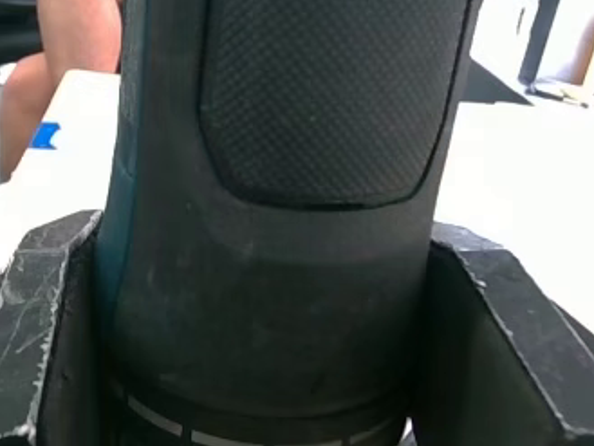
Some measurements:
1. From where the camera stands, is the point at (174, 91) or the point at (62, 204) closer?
The point at (174, 91).
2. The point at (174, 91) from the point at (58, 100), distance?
Approx. 0.584 meters.
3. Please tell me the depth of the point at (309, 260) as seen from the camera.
Approx. 0.069 meters.
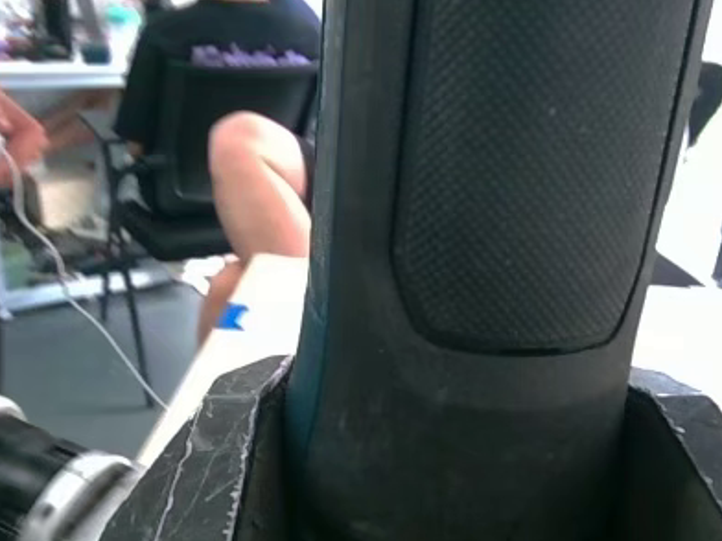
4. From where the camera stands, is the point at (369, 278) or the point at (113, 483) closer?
The point at (369, 278).
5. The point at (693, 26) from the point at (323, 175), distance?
Approx. 0.035 meters.
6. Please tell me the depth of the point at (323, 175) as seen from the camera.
Approx. 0.067 meters.
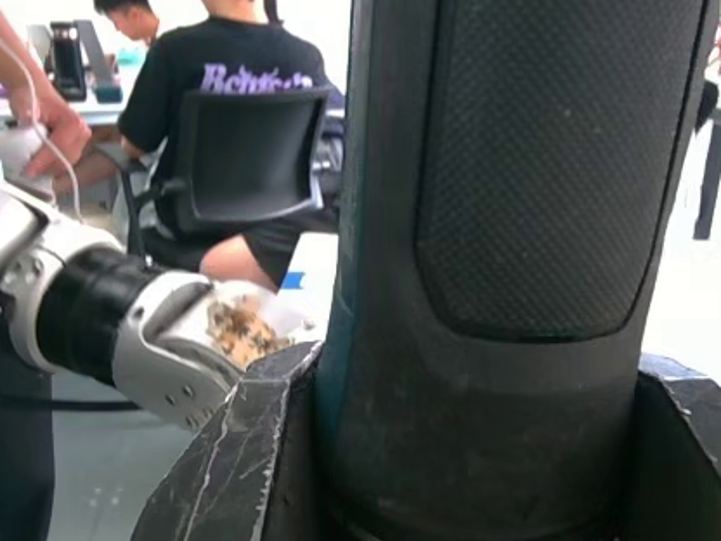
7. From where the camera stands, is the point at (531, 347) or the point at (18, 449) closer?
The point at (531, 347).
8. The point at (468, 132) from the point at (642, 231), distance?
Approx. 0.020 meters.
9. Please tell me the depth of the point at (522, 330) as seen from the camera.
Approx. 0.065 meters.
